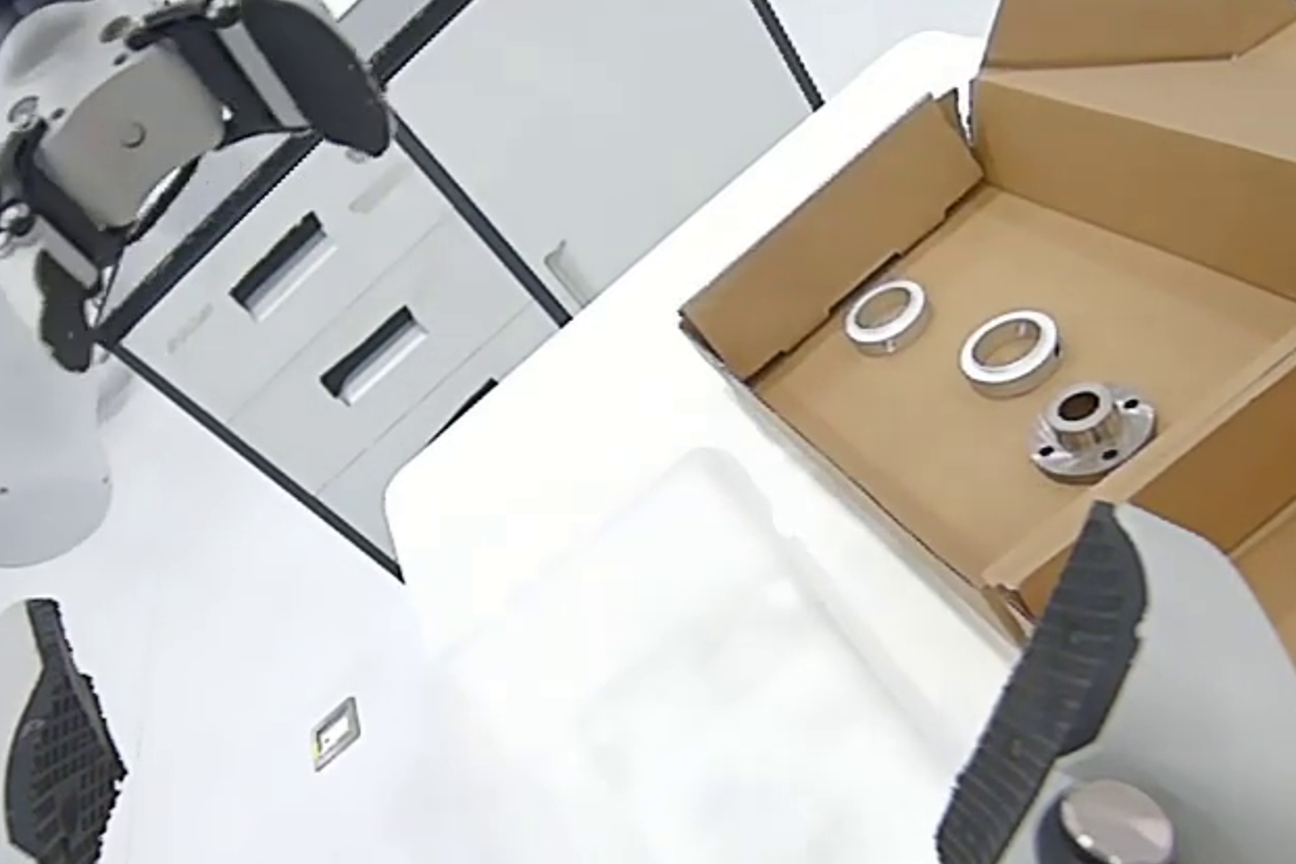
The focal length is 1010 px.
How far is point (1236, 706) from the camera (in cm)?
7.7
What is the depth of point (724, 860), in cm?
45.8
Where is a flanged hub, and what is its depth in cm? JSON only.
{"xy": [1090, 432], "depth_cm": 45.1}
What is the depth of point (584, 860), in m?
0.51
